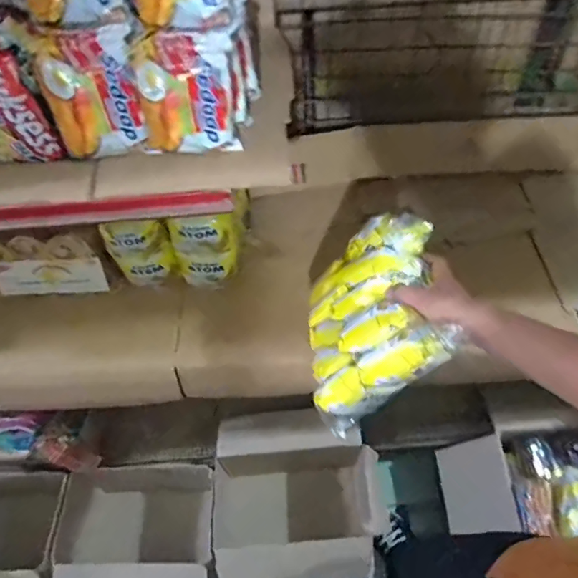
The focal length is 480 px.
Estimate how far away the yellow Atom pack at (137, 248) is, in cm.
81.2
